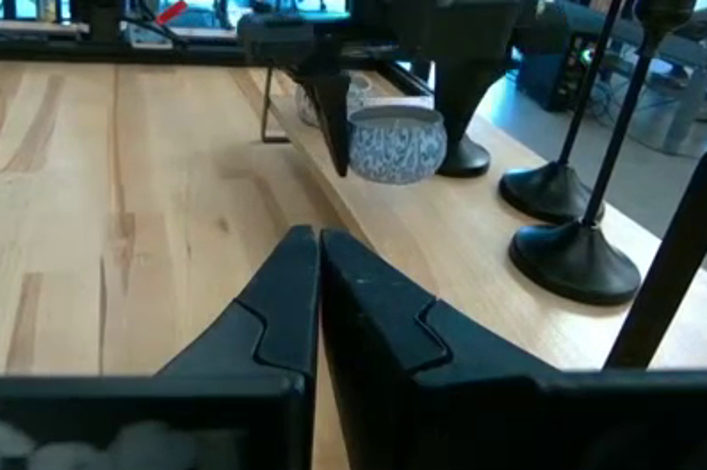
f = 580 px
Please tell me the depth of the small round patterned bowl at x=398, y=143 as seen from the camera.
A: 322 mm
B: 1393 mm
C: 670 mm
A
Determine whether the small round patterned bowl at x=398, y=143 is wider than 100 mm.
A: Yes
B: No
B
